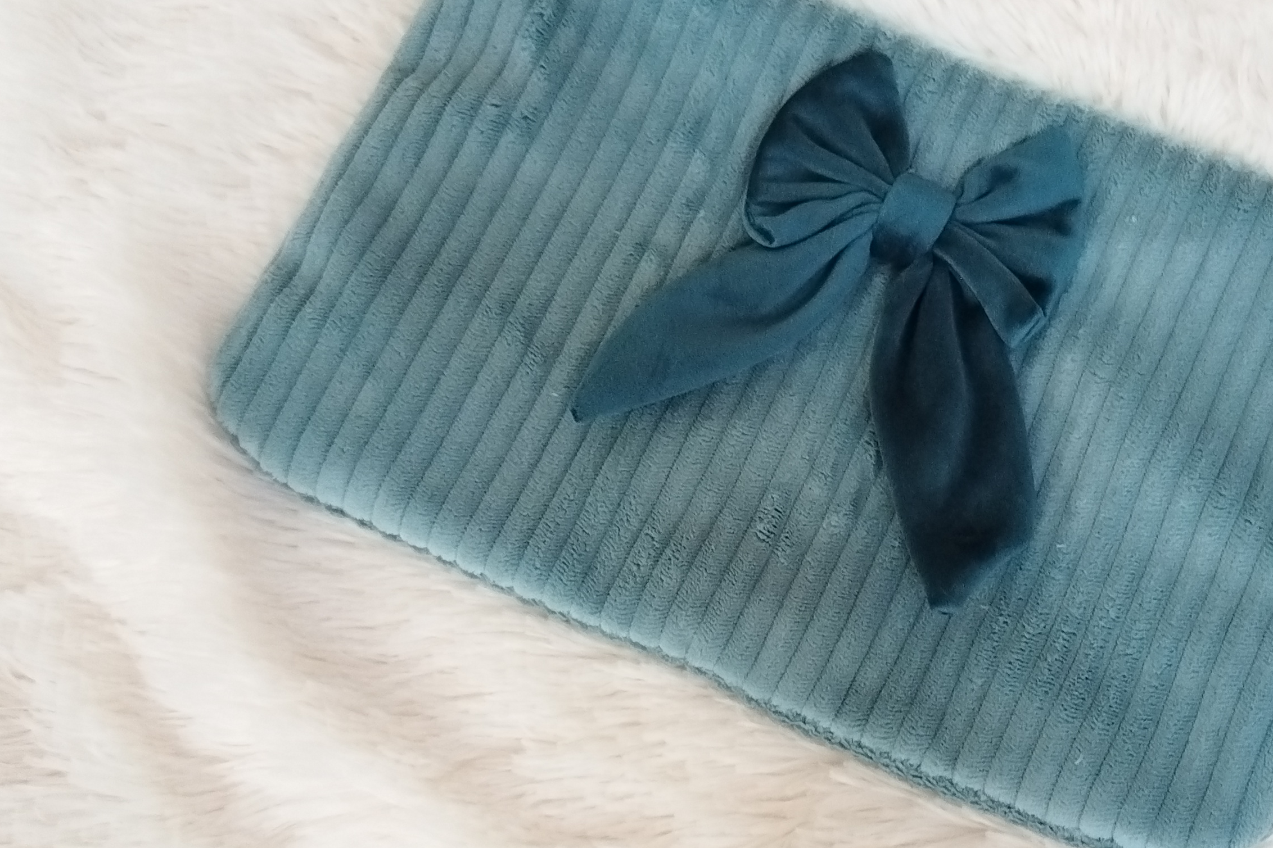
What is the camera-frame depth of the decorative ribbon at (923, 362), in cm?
44.1
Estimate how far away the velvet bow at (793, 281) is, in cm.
44.1
